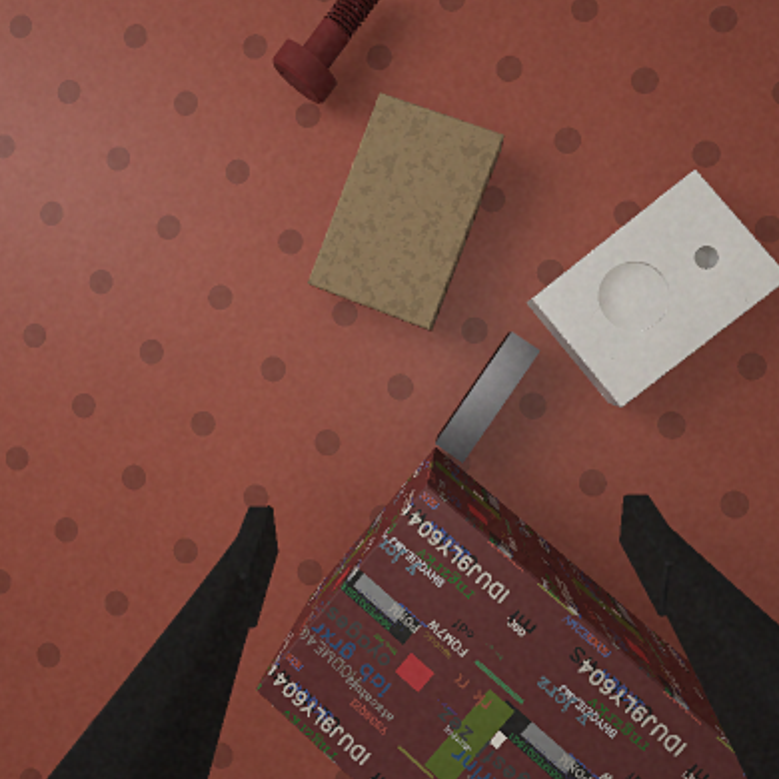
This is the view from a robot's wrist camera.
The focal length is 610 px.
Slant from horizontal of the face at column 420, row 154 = 0°
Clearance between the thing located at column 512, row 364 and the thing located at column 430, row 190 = 3.1 cm
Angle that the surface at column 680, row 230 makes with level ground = 0°
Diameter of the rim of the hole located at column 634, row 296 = 3.1 cm
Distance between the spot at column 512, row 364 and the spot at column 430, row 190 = 8.7 cm
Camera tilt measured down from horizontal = 83°
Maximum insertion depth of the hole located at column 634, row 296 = 0.3 cm
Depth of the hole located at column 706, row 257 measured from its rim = 1.0 cm
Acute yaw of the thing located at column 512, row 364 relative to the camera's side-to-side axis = 56°
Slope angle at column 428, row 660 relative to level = 0°
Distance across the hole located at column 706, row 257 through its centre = 1.0 cm
